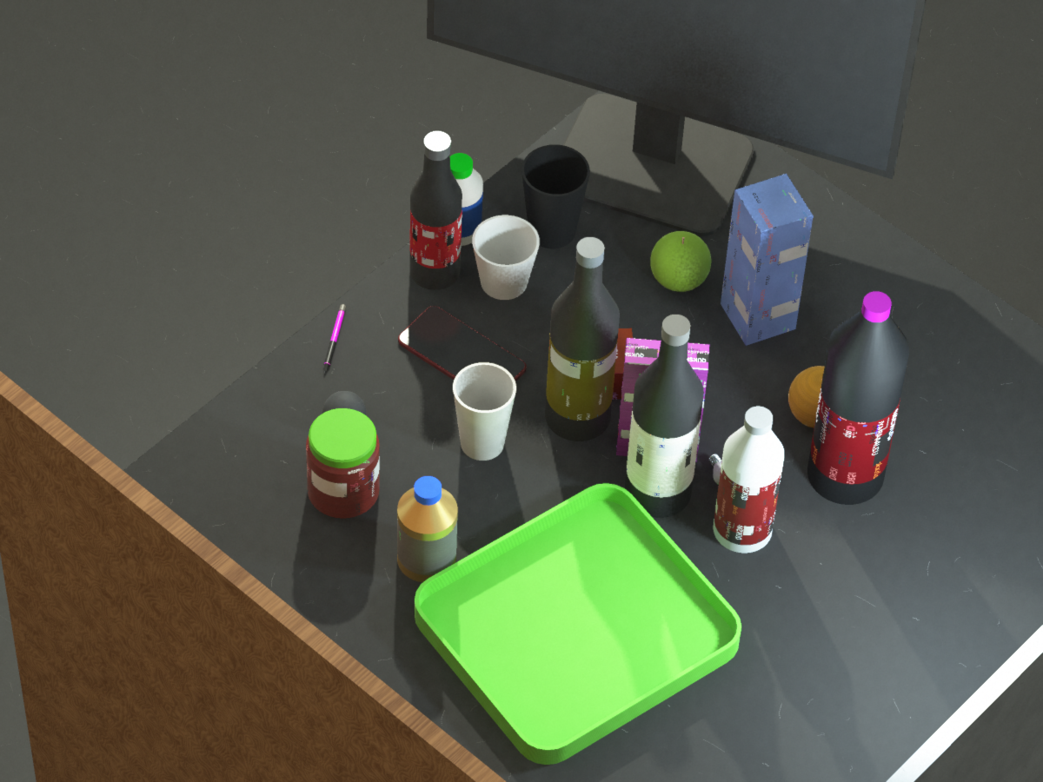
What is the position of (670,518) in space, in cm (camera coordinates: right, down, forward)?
(16.8, 14.4, 382.7)

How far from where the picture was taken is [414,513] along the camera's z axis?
12.095 feet

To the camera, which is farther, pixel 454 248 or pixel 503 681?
pixel 454 248

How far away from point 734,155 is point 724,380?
34.1cm

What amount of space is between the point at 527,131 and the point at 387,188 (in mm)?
241

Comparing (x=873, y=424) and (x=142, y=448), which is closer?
(x=873, y=424)

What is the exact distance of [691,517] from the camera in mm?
3829

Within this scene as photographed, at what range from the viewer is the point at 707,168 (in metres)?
4.133

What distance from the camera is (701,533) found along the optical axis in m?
3.816

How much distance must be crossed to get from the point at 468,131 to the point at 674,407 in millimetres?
1563

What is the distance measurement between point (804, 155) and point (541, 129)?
1.314 feet

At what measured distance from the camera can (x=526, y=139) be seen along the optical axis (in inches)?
202.93

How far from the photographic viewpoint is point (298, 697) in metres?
3.404

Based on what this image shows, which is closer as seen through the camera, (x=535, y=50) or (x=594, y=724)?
(x=594, y=724)

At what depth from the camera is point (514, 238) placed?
401.0 cm

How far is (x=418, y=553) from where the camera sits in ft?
12.207

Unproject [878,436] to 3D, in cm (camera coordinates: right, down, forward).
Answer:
(39.4, 5.0, 375.2)
